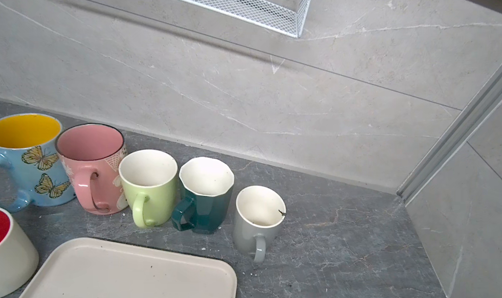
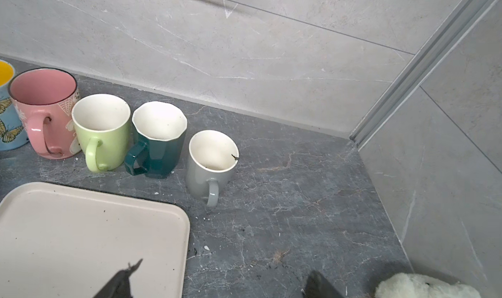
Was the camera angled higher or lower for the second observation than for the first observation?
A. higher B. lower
B.
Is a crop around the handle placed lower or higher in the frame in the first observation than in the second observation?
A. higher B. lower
B.
